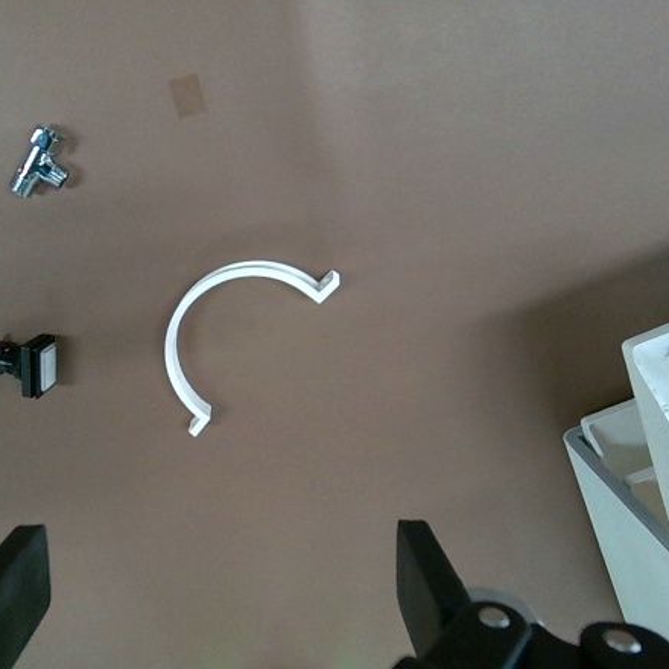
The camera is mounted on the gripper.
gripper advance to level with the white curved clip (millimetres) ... 338
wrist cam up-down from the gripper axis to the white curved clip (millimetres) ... up: 67
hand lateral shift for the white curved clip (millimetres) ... right: 13
